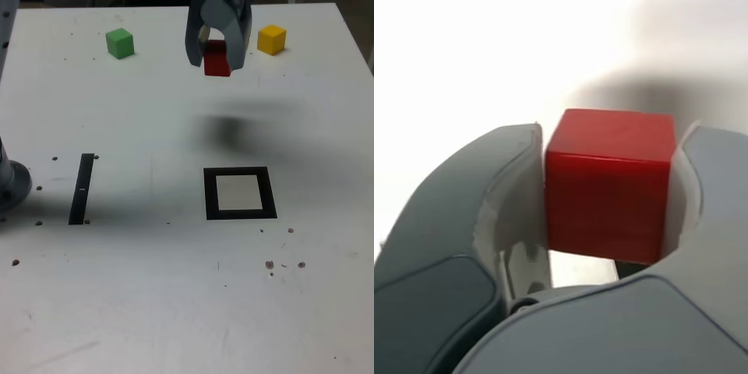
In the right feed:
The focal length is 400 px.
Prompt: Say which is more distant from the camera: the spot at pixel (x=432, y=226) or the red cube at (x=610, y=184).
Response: I think the red cube at (x=610, y=184).

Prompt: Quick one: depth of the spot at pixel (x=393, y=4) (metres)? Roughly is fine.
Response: The depth is 0.23 metres.

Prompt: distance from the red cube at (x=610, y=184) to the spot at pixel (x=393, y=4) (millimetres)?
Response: About 196 millimetres, straight-line.

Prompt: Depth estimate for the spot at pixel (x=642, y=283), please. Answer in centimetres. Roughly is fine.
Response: 6 centimetres.

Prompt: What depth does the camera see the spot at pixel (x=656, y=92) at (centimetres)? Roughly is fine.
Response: That's 24 centimetres.

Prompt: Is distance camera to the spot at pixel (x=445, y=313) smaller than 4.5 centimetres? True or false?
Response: False

